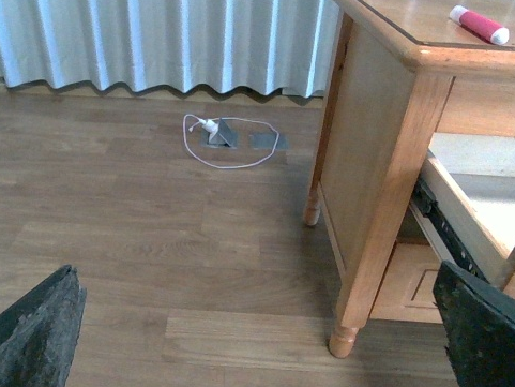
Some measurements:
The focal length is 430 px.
How far forward until the jaws are level with the marker?

364 millimeters

left shift needed to align gripper with the marker? (yes/no)

No

